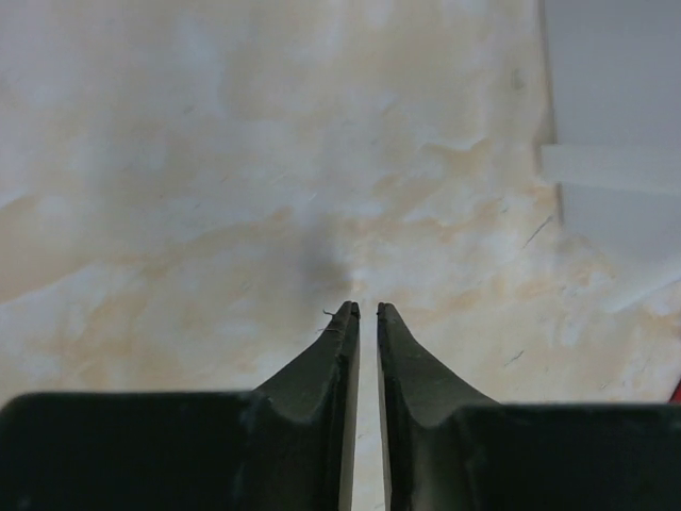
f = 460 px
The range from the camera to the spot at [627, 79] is 14.2cm.
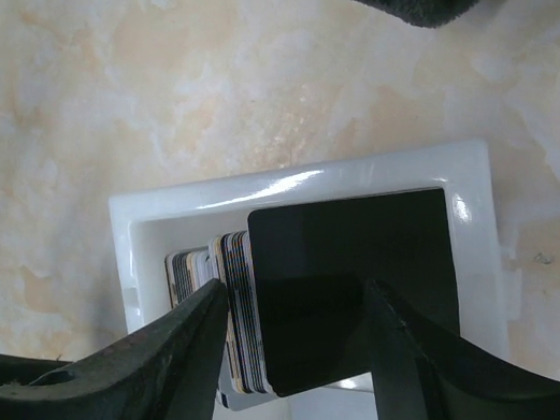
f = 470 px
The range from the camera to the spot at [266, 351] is 13.9cm.
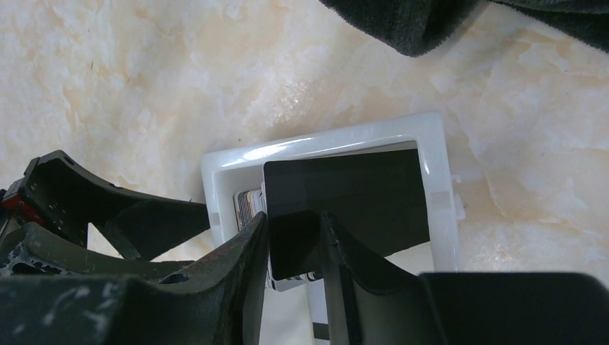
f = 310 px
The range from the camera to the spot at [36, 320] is 3.1cm.
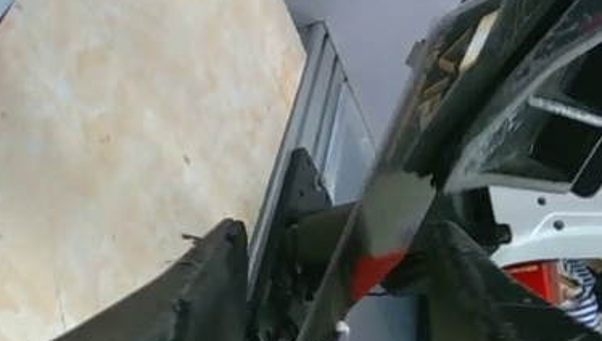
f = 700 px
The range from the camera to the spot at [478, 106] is 15.2cm.
